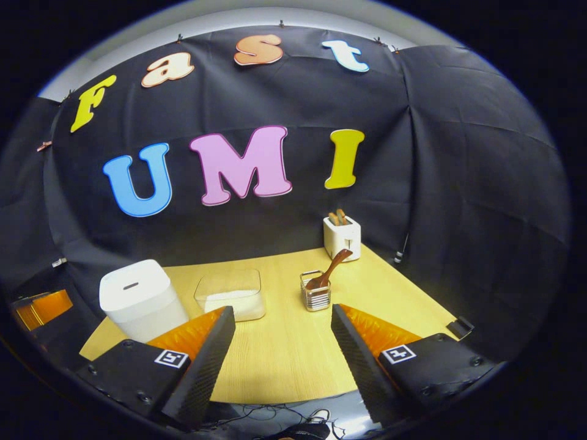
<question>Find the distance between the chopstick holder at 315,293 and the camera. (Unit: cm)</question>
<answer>50.3</answer>
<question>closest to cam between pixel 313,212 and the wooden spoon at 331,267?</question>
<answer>wooden spoon at 331,267</answer>
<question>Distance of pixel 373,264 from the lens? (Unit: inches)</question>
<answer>29.0</answer>
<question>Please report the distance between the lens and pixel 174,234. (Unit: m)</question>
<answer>0.725</answer>
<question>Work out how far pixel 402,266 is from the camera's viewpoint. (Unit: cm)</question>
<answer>91.9</answer>
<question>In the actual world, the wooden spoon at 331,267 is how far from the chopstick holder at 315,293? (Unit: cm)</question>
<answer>8.9</answer>
